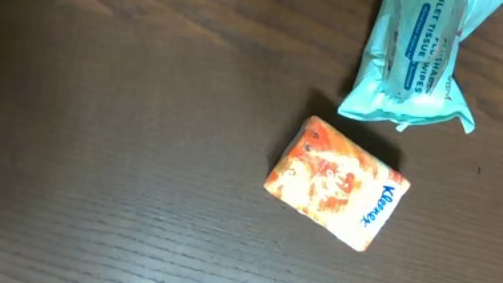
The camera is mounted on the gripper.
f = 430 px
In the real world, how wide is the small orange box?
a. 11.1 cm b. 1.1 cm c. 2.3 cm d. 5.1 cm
d
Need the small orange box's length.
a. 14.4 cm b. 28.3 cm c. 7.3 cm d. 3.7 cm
c
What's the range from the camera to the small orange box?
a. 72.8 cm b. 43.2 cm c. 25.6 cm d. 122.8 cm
c
